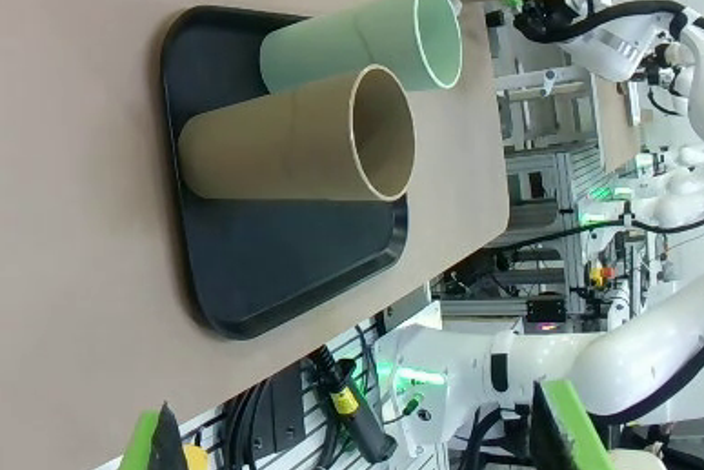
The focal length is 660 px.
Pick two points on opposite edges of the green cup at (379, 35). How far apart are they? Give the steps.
True size ~ 16.6 cm
Edge pixels: (266, 37), (458, 35)
Size in the image = sqrt((458 - 266)**2 + (37 - 35)**2) = 192 px
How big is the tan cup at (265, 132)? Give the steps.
True size ~ 16.7 cm
Edge pixels: (182, 132), (413, 132)
Size in the image = 413 - 182 = 231 px
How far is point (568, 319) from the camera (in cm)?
236.6
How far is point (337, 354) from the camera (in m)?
0.886
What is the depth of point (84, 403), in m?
0.385
